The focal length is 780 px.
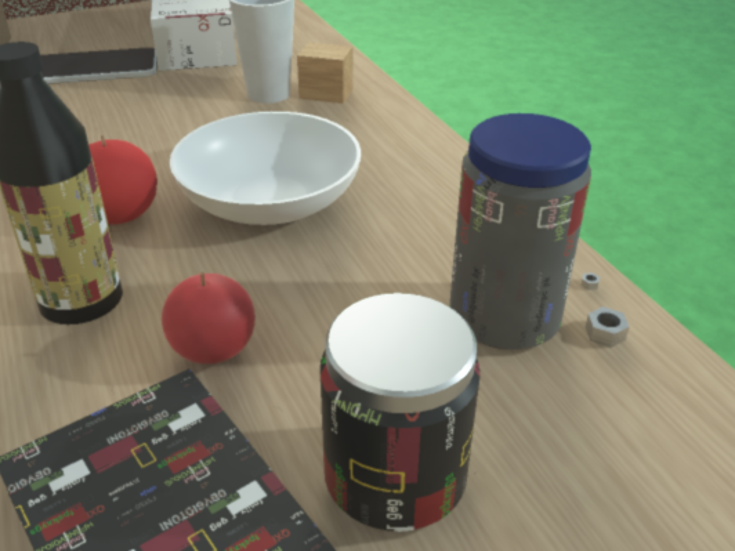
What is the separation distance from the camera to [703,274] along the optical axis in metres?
2.104

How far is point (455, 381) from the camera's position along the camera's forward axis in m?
0.381

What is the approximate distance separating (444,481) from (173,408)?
0.559 ft

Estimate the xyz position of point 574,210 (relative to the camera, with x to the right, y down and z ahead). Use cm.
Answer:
(12.9, -4.1, 49.0)

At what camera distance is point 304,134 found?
2.469 feet

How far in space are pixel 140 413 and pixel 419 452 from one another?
0.180m

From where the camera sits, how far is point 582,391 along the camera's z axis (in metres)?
0.526

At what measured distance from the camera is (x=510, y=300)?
1.715 feet

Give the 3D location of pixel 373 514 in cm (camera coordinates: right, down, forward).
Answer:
(0.3, 13.0, 42.7)

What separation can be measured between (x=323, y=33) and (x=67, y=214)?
0.614 meters

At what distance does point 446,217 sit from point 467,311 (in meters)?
0.163

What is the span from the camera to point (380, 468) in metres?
0.402

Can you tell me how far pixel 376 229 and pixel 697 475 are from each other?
1.052 feet

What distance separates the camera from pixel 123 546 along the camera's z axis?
0.399 meters

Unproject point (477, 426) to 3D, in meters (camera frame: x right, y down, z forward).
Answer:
(0.070, 0.096, 0.501)

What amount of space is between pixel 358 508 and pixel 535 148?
23.9 cm

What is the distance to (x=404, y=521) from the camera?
42.7 centimetres

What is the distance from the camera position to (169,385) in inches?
19.21
